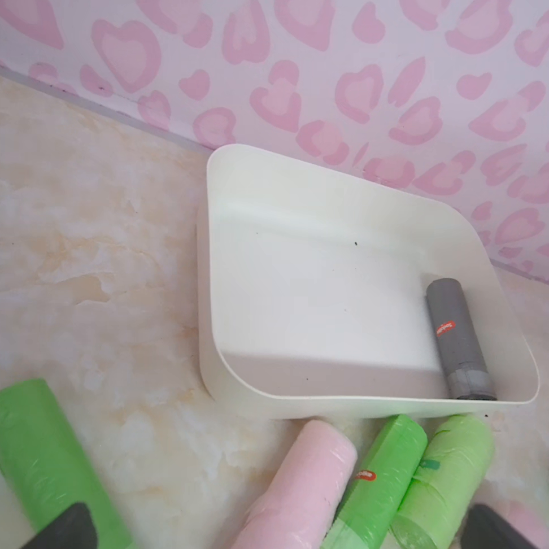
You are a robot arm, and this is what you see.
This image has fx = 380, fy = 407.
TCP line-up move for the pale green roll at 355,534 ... Right: 5.8 centimeters; down: 18.2 centimeters
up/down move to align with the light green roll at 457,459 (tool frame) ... Down: 18.3 centimeters
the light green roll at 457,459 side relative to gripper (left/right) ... Right
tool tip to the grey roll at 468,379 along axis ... 27.1 centimeters
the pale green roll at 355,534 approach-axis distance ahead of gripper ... 12.0 centimeters
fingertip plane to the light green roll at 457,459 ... 18.8 centimeters
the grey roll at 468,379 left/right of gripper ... Right
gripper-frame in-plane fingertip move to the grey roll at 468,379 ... Right: 20.6 centimeters; down: 16.1 centimeters
